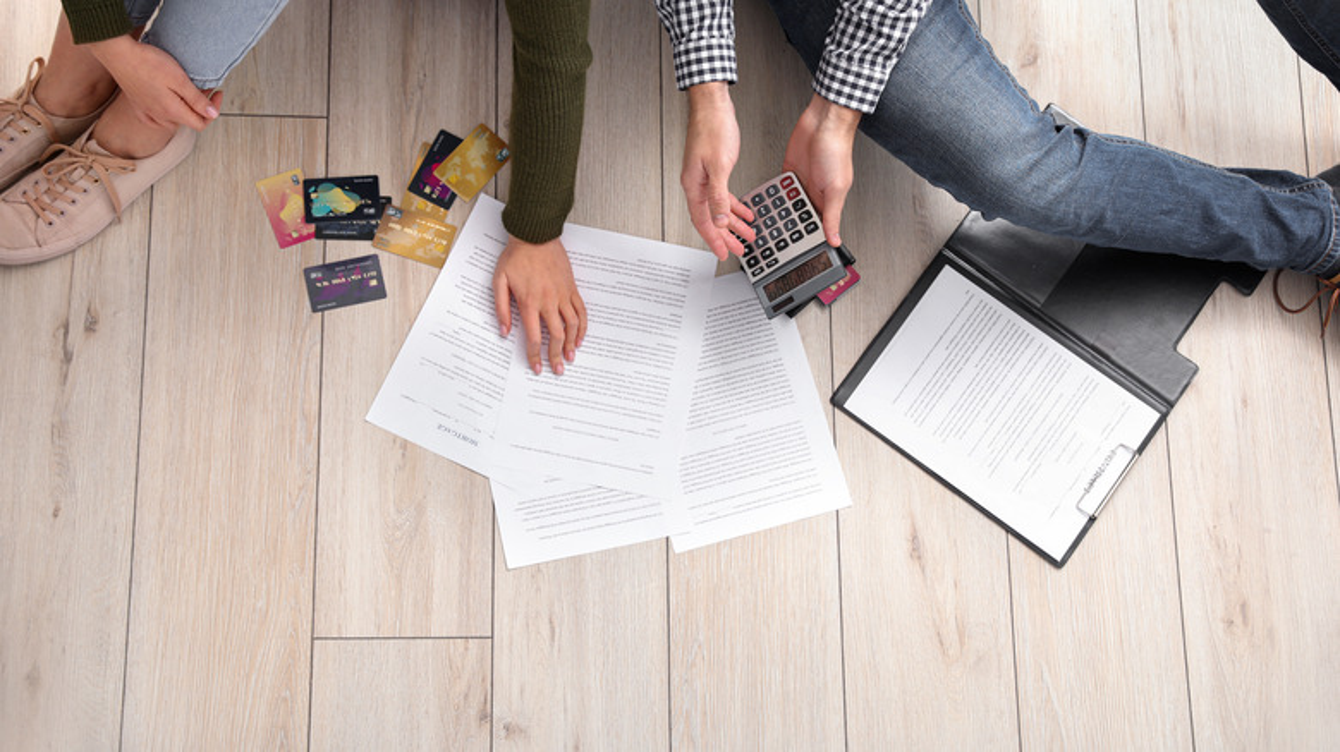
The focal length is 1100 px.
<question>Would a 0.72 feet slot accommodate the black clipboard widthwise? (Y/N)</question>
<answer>N</answer>
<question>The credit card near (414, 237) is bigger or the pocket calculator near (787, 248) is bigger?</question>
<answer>the pocket calculator</answer>
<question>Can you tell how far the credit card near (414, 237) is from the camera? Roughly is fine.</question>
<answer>about 4 feet</answer>
